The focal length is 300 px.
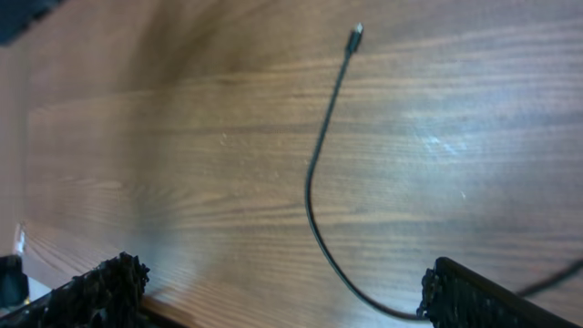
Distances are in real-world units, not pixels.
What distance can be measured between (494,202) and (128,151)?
53.5 cm

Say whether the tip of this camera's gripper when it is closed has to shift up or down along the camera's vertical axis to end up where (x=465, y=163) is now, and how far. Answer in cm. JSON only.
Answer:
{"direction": "up", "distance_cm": 3.4}

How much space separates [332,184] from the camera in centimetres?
32.1

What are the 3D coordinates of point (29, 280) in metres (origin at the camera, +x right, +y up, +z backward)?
(-0.660, -0.298, -0.745)

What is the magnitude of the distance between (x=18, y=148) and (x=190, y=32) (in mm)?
703

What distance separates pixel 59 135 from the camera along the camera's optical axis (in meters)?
0.665

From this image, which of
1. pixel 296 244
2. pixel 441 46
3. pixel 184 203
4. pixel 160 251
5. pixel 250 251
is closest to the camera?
pixel 441 46

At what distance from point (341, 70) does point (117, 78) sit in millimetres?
439

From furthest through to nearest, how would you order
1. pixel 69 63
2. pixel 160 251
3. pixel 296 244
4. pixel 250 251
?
pixel 69 63, pixel 160 251, pixel 250 251, pixel 296 244

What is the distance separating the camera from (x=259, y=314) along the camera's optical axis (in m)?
0.369

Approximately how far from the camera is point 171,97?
46.2 cm

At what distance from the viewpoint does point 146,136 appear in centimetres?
49.5

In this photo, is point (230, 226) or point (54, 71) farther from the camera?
point (54, 71)

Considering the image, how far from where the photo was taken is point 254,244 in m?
0.374

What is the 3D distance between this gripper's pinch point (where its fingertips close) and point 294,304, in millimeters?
280

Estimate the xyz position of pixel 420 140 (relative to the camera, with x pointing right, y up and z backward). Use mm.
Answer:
(123, 21, -276)

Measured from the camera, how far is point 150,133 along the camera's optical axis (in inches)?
19.20

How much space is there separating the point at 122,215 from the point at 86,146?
0.605 ft

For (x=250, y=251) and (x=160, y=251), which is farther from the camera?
(x=160, y=251)

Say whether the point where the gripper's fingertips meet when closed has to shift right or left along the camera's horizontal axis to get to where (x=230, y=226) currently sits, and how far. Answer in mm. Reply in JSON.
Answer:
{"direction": "left", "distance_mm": 78}

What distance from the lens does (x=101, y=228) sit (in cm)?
56.9

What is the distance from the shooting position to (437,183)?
267 mm

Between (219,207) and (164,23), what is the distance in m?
0.314

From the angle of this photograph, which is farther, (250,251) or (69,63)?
(69,63)

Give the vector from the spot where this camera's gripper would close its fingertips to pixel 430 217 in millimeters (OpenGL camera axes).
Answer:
(130, -15, -175)

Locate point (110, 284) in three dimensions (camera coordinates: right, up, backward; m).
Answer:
(-0.047, -0.032, -0.078)

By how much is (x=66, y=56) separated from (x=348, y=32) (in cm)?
66.5
